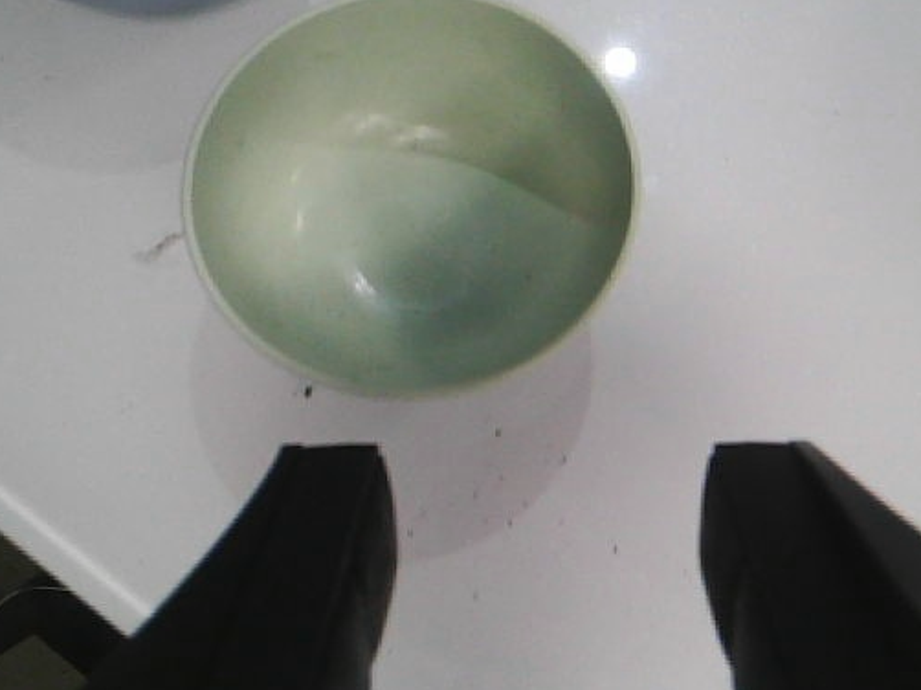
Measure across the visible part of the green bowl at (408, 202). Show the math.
Real span ≈ 12.7 cm
Edges: (184, 193), (633, 193)
Span in the image = 633 − 184 = 449 px
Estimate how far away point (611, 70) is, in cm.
34.5
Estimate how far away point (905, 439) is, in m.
0.305
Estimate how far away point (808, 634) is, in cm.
8.2
